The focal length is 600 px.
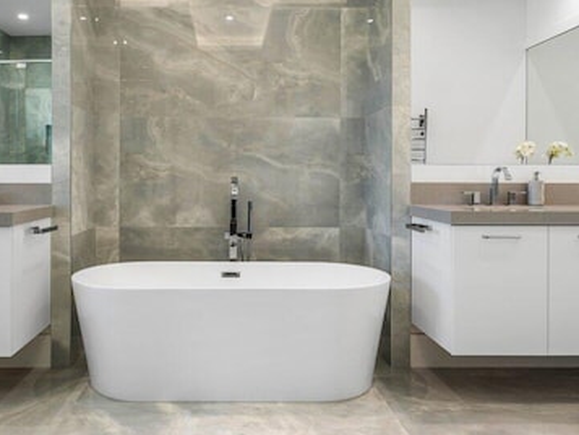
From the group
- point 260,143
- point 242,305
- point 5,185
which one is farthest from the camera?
point 260,143

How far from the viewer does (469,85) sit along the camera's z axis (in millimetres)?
3559

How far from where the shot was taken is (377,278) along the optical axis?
10.7 feet

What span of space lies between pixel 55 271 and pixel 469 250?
214 centimetres

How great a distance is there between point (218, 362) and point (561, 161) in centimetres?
228

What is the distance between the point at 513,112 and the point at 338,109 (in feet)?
3.39

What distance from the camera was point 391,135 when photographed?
132 inches

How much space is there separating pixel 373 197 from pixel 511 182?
781 mm

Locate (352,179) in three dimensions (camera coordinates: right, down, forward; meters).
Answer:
(0.40, -0.25, 3.92)

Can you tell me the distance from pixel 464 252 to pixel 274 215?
1.37 meters

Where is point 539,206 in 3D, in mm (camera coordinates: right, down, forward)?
(1355, -63, 3398)

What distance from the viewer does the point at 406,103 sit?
334 centimetres

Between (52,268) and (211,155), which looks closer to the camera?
(52,268)

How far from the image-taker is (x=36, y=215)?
2938 mm

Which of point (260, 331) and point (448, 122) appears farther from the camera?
point (448, 122)

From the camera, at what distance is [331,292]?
9.16ft

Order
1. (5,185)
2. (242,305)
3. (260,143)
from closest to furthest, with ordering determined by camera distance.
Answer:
(242,305) < (5,185) < (260,143)

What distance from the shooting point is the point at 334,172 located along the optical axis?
3915 mm

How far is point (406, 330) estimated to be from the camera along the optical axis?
3.43 m

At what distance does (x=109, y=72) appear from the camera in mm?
3691

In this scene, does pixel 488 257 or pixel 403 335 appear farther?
pixel 403 335

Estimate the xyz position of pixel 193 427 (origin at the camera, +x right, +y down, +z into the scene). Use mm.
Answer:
(-406, 881, 2551)

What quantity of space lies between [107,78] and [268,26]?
1076 mm
